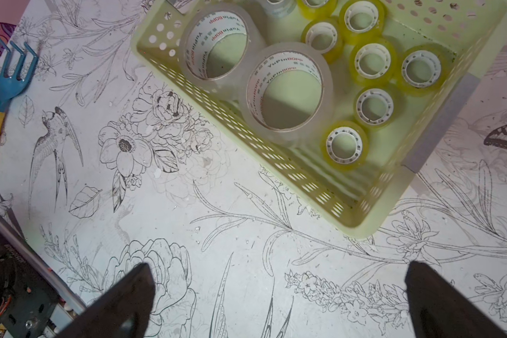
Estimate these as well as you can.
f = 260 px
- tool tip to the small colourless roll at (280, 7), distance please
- 12.0 in from the fingertips.
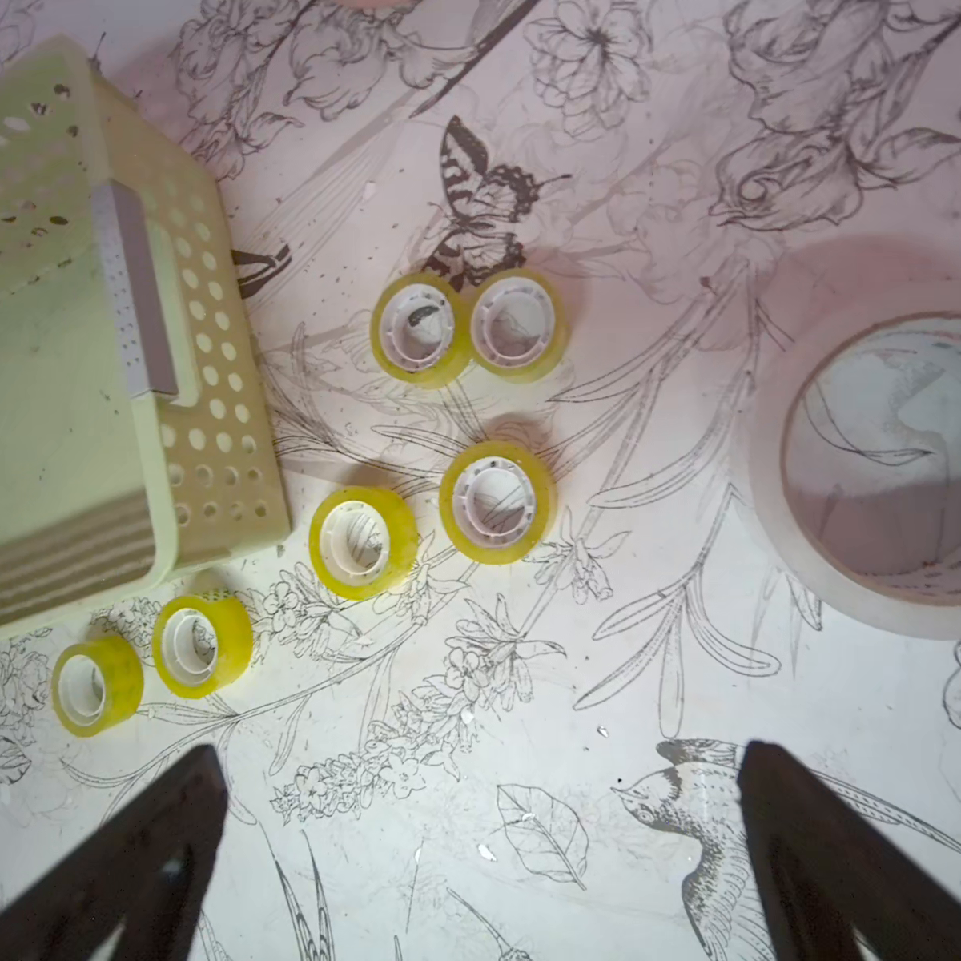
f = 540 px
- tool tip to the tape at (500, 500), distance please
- 6.0 in from the fingertips.
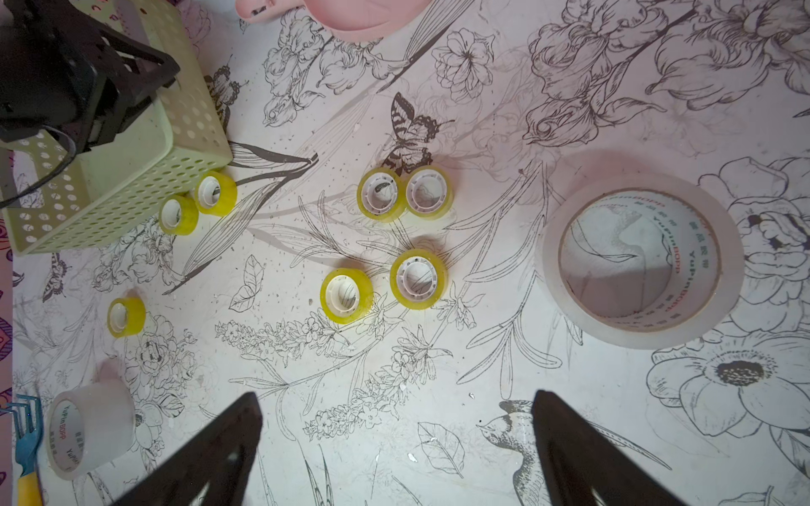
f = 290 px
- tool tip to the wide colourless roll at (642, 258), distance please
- 8.4 in from the fingertips.
